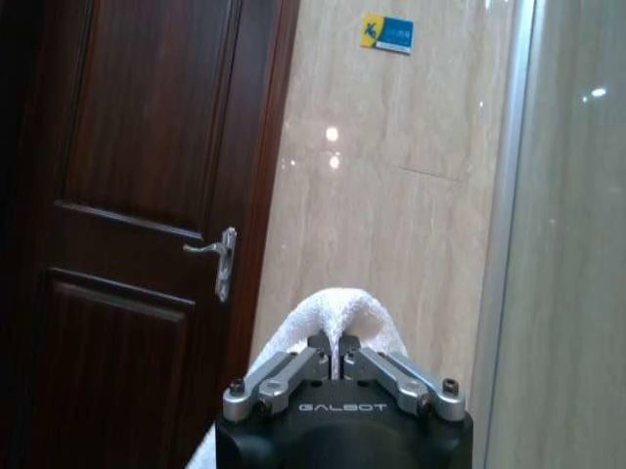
Q: So how far away from us is the point at (424, 122) in this picture?
[A] 1229 mm [B] 731 mm [C] 435 mm [D] 259 mm
A: [B] 731 mm
Q: Which sits in front relative to the camera, the point at (95, 257) or the point at (464, 62)?
[A] the point at (95, 257) [B] the point at (464, 62)
A: [B] the point at (464, 62)
Q: Is the distance from the camera to the point at (595, 71) greater than the distance to the point at (11, 38)?
[A] Yes [B] No
A: [B] No
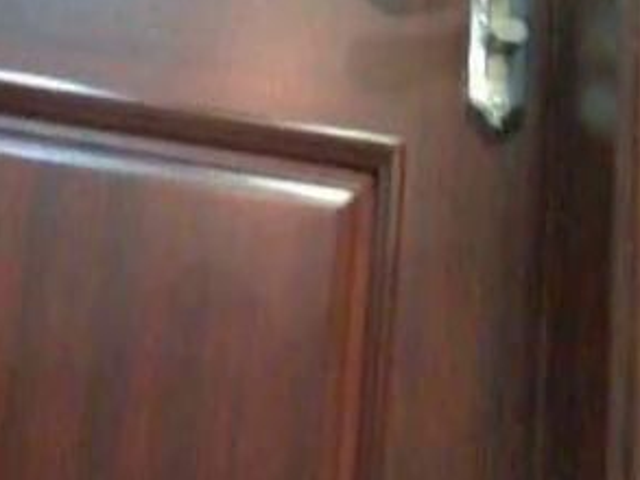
Q: So how far away from us is the point at (75, 197) in this picture?
[A] 514 mm [B] 1474 mm [C] 871 mm
A: [A] 514 mm
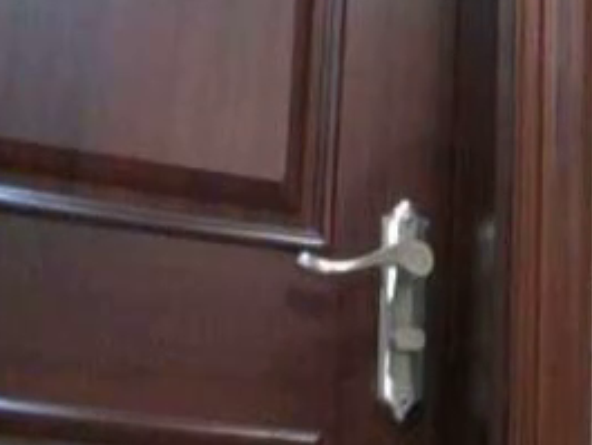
Q: So how far away from us is the point at (447, 423) in this picture?
[A] 1060 mm [B] 631 mm
A: [B] 631 mm
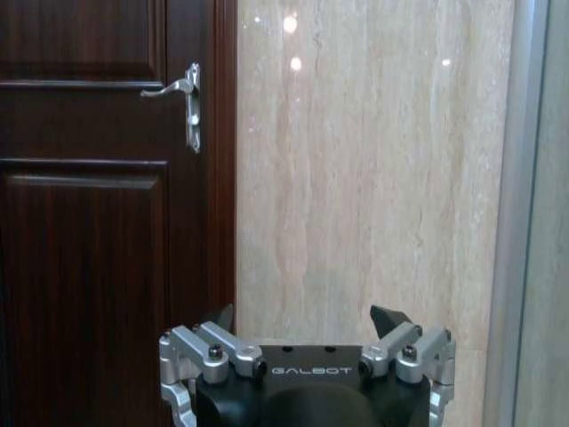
Q: So how far away from us is the point at (268, 228) in this picture?
[A] 568 mm [B] 180 mm [C] 319 mm [D] 1010 mm
A: [A] 568 mm
